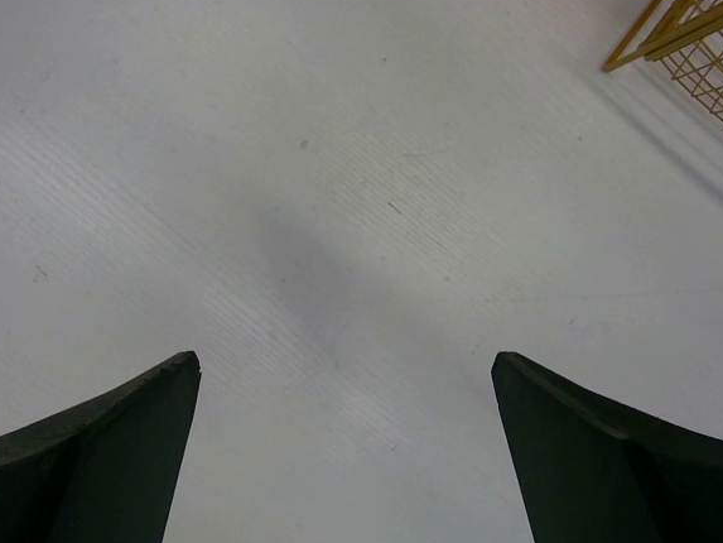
Query: Which is nearer to us in this shot, the spot at (x=99, y=498) or the spot at (x=14, y=510)?
Result: The spot at (x=14, y=510).
Query: How much distance separates the camera from the spot at (x=241, y=32)?
Result: About 10.7 in.
Query: The spot at (x=377, y=143): less than 16 in from camera? True or false?
Result: True.
Query: Is the spot at (x=343, y=533) out past 20 in from the camera? True or false?
Result: False.
